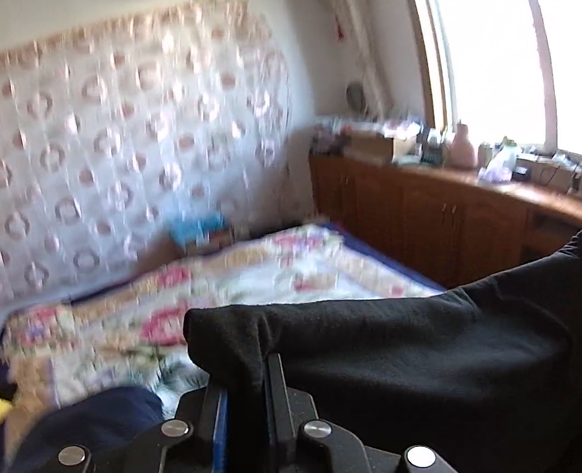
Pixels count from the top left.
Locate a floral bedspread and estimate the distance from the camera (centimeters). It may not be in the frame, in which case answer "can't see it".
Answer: (255, 276), 119 centimeters
